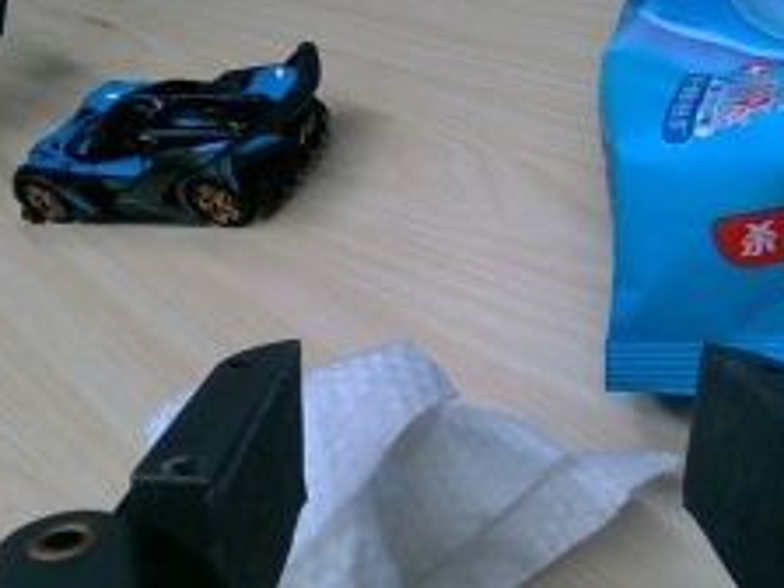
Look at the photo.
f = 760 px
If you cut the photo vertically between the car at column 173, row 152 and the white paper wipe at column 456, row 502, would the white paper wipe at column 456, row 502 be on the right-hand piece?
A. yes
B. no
A.
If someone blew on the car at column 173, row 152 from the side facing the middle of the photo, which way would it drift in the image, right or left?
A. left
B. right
A.
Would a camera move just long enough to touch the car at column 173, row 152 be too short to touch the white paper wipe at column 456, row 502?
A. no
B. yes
A.
